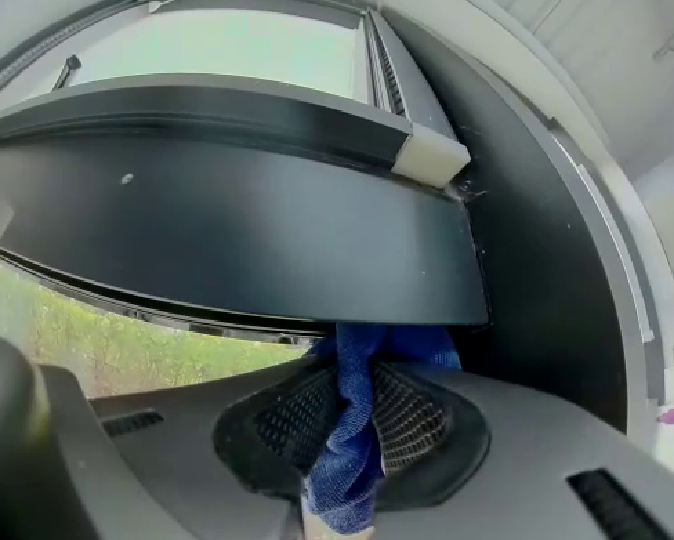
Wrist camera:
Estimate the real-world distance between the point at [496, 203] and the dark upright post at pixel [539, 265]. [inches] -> 1.4 inches or so.
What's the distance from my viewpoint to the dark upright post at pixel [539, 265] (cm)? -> It's about 5.7 centimeters away.
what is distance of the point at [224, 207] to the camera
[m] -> Roughly 0.064 meters from the viewpoint.
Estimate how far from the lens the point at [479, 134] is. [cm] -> It's 8.2 centimeters away.
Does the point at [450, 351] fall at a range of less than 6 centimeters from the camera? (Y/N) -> N
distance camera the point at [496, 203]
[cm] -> It's 7.5 centimeters away.
